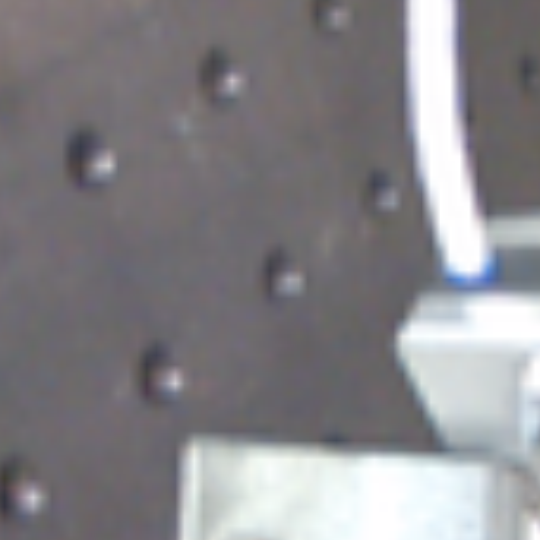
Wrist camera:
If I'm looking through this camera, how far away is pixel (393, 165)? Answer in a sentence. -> I'd say 6.8 inches.
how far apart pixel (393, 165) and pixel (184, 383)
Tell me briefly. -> About 2.0 inches.
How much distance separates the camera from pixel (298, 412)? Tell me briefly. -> Depth: 6.1 inches.
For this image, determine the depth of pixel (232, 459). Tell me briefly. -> Roughly 5.7 inches from the viewpoint.
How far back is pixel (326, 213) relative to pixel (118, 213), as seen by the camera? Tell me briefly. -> by 1.0 inches
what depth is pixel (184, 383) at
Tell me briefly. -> 5.6 inches.
